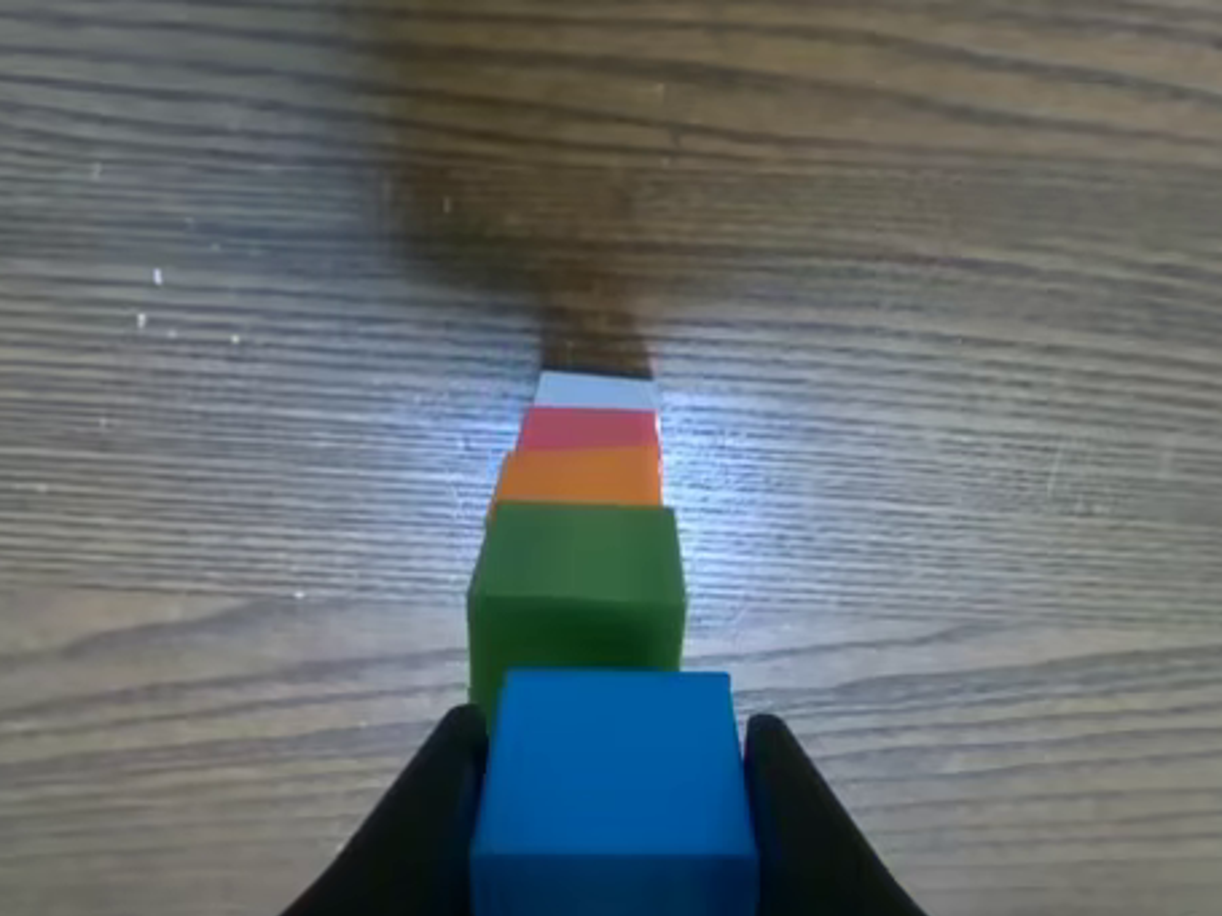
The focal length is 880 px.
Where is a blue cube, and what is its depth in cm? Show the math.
Pixel: (611, 844)
Edges: (479, 817), (747, 817)
Apparent size = 747 - 479 = 268 px
Actual size ≈ 2.4 cm
Distance from the camera = focal length × actual size / apparent size = 880 × 2.4 / 268 = 7.9 cm
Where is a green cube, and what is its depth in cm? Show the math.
Pixel: (576, 600)
Edges: (468, 612), (683, 612)
Apparent size = 683 - 468 = 215 px
Actual size ≈ 2.8 cm
Distance from the camera = focal length × actual size / apparent size = 880 × 2.8 / 215 = 11.5 cm
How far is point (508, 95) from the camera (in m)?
0.178
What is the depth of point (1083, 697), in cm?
23.5
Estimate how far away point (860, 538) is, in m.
0.216
